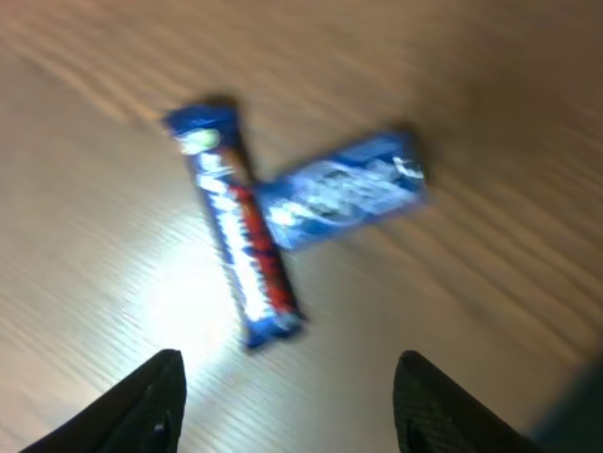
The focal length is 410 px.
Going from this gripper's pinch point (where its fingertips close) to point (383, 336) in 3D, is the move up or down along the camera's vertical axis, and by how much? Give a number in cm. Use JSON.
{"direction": "down", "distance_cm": 3.1}

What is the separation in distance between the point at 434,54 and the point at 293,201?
0.341 feet

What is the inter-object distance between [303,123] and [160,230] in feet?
0.356

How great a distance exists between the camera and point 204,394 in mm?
266

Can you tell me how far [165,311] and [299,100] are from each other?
0.508 feet

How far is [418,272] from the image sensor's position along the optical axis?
0.232 metres

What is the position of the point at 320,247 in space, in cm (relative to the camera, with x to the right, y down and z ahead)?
(1.1, 1.2, 23.7)

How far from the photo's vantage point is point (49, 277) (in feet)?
0.874

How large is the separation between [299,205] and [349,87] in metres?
0.069

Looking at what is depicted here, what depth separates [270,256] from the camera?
8.94 inches

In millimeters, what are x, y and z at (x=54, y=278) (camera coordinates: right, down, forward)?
(-166, 35, 266)

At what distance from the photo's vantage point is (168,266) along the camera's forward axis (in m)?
0.252

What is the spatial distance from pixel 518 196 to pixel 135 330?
0.243 metres

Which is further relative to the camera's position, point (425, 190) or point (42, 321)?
point (42, 321)

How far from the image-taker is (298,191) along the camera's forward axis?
0.210 meters

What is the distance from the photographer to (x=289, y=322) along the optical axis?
23.4 centimetres

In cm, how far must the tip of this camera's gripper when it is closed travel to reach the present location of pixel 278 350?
16.4

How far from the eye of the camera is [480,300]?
230 millimetres

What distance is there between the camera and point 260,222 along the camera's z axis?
0.725 feet

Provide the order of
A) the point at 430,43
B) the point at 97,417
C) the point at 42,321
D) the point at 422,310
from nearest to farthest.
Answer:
1. the point at 97,417
2. the point at 430,43
3. the point at 422,310
4. the point at 42,321

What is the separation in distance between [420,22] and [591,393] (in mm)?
220

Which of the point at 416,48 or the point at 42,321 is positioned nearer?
the point at 416,48

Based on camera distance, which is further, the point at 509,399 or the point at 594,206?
the point at 509,399

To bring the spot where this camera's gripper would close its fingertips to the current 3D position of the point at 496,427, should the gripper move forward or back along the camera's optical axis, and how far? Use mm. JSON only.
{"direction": "back", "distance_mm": 33}

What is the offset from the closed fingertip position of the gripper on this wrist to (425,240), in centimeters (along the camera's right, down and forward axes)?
(7.3, -2.6, 13.3)

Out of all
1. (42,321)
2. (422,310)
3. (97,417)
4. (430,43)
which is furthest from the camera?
(42,321)

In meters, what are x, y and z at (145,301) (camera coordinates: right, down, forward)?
(-0.101, 0.048, 0.259)
